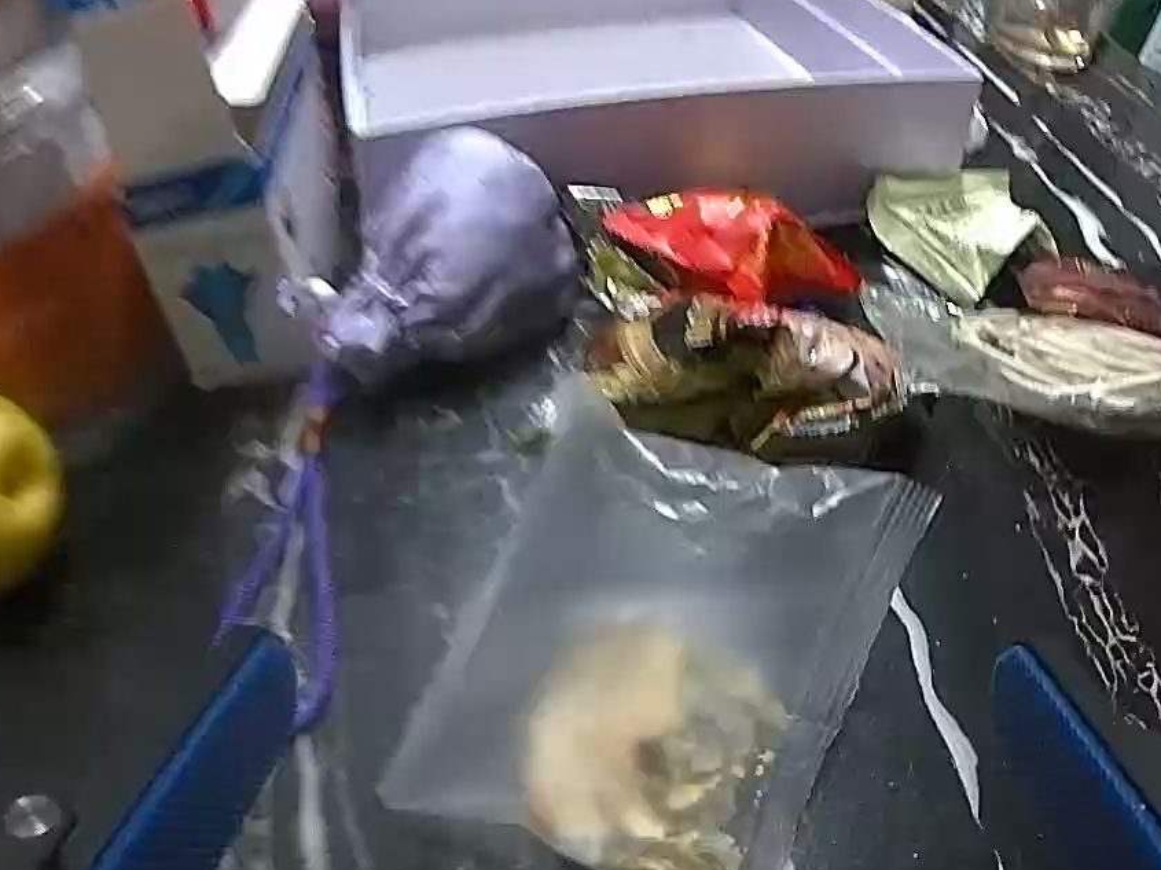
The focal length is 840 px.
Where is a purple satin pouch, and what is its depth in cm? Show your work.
Pixel: (462, 259)
Opposite edges: (348, 277), (566, 221)
Apparent size = √((566 − 348)² + (277 − 221)²) = 225 px
True size ≈ 6.3 cm
Distance = focal length × true size ÷ apparent size = 840 × 6.3 ÷ 225 = 23.5 cm
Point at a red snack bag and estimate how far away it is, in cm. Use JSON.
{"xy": [723, 245], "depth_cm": 22.8}
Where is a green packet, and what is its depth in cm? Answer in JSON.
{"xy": [943, 217], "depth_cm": 28.1}
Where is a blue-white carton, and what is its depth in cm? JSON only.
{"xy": [242, 190], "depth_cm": 18.8}
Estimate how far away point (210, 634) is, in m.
0.170
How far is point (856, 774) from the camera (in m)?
0.155
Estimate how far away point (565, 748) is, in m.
0.146
